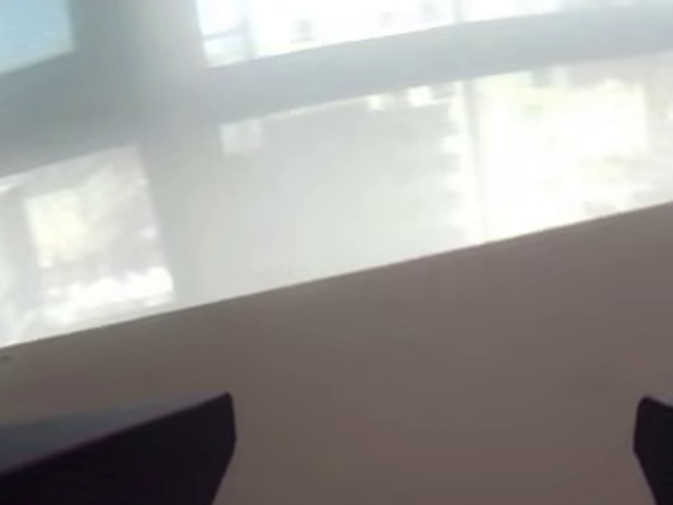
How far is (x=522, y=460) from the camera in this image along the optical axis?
294 millimetres

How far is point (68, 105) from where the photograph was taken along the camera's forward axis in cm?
64.8

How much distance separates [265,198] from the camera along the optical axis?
0.694 meters

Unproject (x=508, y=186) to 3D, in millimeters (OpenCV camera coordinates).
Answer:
(182, -71, 709)

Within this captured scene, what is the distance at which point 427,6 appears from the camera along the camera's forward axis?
2.126 ft

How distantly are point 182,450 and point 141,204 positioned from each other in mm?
626

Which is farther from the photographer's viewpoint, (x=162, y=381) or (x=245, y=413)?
(x=162, y=381)

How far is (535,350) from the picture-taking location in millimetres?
382

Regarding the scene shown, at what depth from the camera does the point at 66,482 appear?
6.6 cm

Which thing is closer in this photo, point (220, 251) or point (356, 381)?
point (356, 381)

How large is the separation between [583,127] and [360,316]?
38.2 centimetres

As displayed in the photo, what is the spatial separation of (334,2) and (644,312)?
425 mm

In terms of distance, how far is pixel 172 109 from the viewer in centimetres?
66.0

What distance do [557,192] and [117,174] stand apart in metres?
0.469

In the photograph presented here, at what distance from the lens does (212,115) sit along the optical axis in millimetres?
665

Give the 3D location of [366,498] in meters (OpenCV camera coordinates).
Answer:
(0.011, 0.110, 0.291)

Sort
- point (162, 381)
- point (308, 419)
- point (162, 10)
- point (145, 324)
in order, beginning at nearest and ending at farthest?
1. point (308, 419)
2. point (162, 381)
3. point (145, 324)
4. point (162, 10)

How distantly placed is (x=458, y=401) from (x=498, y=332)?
78mm

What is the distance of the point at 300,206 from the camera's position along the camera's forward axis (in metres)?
0.699

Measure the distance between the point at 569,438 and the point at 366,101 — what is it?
0.451 meters

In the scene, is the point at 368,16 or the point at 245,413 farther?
the point at 368,16

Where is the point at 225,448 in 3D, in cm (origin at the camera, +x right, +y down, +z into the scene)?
(-1.8, 3.2, 10.6)

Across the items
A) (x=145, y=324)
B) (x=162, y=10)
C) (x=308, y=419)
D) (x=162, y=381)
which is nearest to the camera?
(x=308, y=419)
